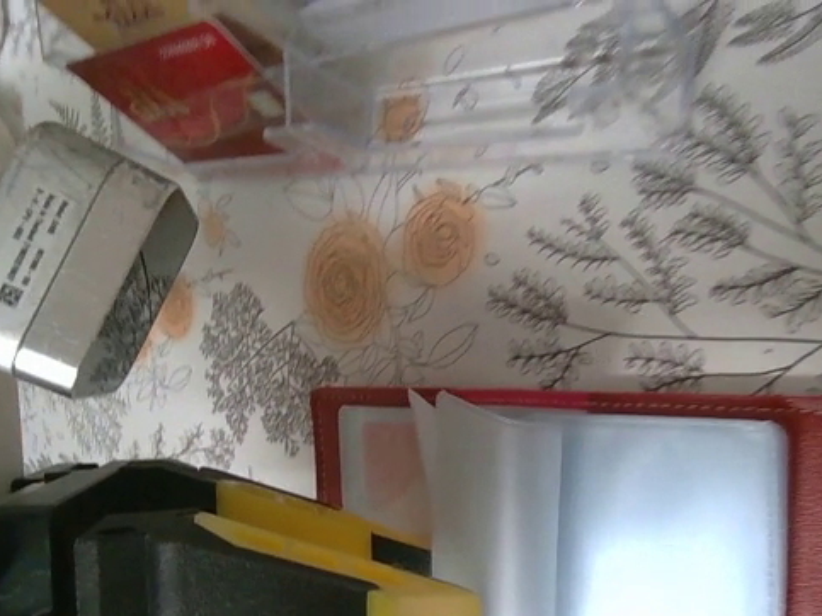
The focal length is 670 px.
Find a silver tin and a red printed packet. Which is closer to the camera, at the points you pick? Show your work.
Silver tin: pixel (72, 256), depth ~ 11.1 cm
Red printed packet: pixel (193, 85), depth ~ 19.3 cm
Depths: 11.1 < 19.3
Closer: silver tin
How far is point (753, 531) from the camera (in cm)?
14.3
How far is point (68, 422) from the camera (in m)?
0.354
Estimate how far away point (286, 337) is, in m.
0.235
